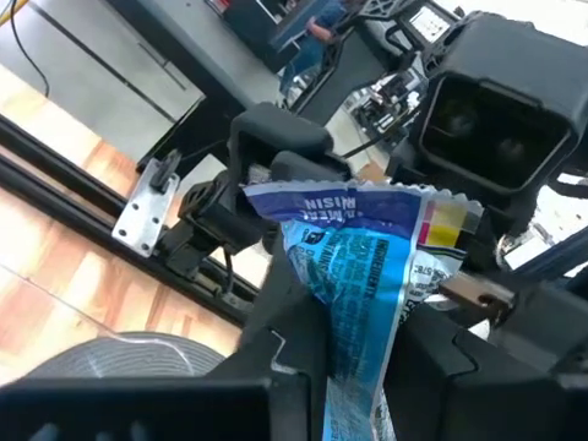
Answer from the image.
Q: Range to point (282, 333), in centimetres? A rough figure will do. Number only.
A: 7
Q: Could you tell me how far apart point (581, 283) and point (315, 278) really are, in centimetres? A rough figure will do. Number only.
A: 11
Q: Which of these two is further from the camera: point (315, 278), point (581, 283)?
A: point (581, 283)
